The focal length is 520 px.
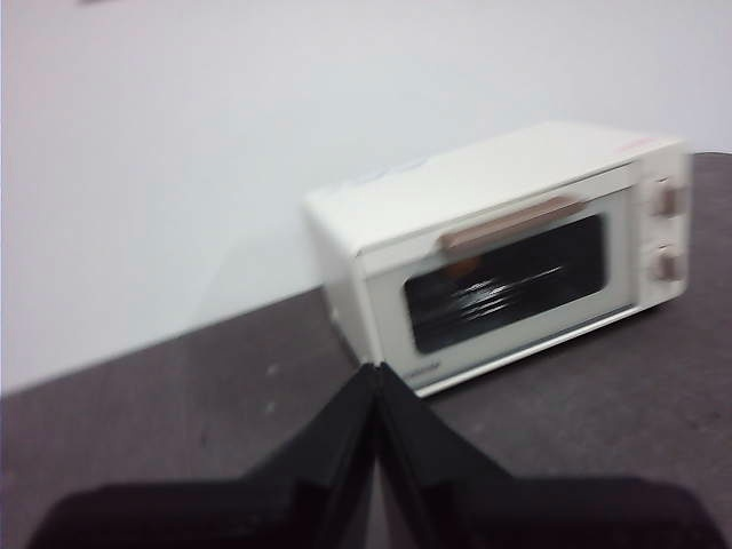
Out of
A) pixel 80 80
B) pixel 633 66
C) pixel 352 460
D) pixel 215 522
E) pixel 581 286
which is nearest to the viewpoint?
pixel 215 522

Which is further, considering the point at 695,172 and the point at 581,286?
the point at 695,172

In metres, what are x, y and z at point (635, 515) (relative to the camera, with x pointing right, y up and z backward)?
(0.026, -0.024, -0.052)

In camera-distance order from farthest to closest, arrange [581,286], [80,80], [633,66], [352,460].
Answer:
[633,66]
[80,80]
[581,286]
[352,460]

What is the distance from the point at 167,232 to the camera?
0.724 metres

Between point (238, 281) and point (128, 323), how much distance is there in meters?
0.161

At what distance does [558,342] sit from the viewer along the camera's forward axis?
550 millimetres

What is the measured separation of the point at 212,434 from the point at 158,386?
0.144 metres

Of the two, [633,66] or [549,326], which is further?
[633,66]

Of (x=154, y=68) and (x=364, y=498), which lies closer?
(x=364, y=498)

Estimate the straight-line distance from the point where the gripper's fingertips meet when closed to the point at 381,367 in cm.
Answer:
1.0

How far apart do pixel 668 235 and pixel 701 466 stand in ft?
0.789

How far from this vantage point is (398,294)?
1.538 feet

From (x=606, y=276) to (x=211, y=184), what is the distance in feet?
1.706

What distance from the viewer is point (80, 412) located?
25.21 inches

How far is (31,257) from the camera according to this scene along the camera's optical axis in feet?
2.194

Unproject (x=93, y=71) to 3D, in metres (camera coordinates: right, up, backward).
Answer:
(-0.341, 0.248, -0.633)

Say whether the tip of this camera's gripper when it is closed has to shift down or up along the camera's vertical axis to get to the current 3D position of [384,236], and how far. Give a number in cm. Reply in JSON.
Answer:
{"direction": "up", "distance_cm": 6.3}

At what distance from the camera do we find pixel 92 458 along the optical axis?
0.562m

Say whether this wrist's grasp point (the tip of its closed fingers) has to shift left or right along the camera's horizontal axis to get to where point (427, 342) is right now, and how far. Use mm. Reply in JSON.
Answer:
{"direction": "right", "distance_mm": 50}

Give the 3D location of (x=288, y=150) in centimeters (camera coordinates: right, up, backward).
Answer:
(-12.4, 18.1, -75.2)

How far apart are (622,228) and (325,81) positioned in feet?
1.467

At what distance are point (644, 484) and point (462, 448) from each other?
3.6 cm

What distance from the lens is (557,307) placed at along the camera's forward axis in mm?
540

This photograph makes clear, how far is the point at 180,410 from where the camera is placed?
1.988 ft

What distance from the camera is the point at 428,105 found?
31.93 inches

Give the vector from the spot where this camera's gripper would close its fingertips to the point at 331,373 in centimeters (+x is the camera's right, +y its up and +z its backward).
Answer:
(-5.2, -8.7, -48.9)
